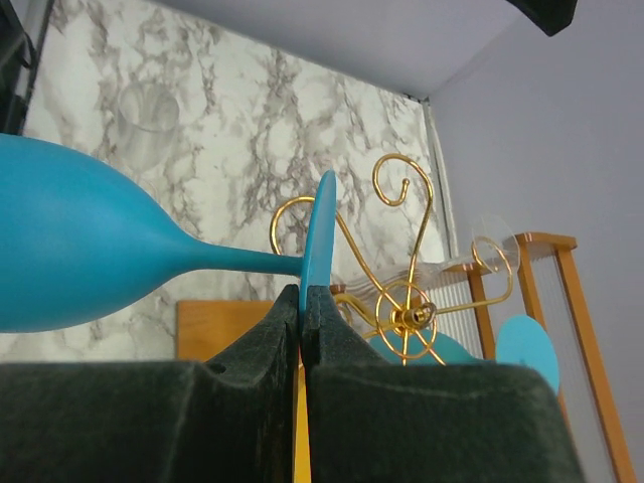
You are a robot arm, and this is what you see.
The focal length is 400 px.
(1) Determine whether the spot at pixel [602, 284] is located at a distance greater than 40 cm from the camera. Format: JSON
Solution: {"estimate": true}
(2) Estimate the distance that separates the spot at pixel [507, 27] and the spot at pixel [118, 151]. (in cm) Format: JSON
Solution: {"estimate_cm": 74.6}
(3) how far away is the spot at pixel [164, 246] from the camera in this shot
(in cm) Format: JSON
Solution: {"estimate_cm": 14.7}
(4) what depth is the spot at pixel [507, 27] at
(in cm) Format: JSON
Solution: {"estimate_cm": 77.0}
